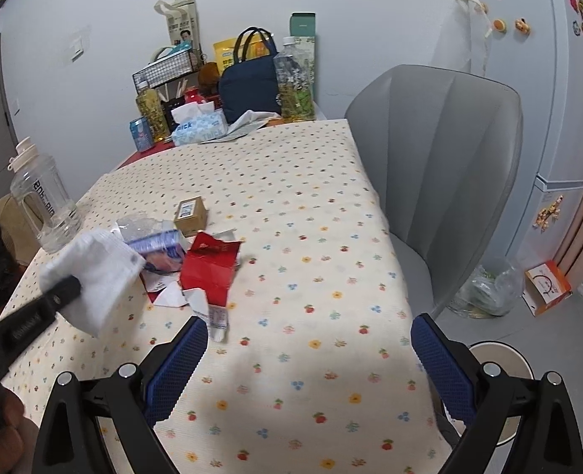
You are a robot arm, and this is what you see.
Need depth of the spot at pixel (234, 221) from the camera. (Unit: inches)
12.1 inches

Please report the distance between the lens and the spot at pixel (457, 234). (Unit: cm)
43.9 centimeters

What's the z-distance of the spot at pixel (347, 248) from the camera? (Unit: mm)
244 millimeters

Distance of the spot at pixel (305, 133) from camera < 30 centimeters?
No

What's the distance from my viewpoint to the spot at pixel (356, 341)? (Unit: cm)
17.0 centimeters

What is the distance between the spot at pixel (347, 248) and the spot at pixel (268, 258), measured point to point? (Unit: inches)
3.0 inches

